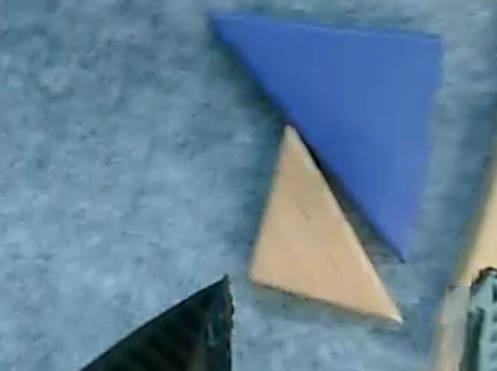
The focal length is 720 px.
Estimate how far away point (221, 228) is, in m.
0.16
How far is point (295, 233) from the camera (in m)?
0.15
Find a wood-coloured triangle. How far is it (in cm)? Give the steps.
Pixel: (309, 252)
Edges: (252, 274), (347, 221)
Span in the image = sqrt((347 - 252)^2 + (274 - 221)^2) = 109 px
Actual span: about 2.3 cm
Depth = focal length * actual span / span in the image = 720 * 2.3 / 109 = 15.2 cm
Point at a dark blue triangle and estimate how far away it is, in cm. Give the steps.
Pixel: (353, 90)
Edges: (304, 137), (430, 35)
Span in the image = sqrt((430 - 304)^2 + (137 - 35)^2) = 162 px
Actual span: about 3.2 cm
Depth = focal length * actual span / span in the image = 720 * 3.2 / 162 = 14.2 cm
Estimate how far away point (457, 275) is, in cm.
16.0
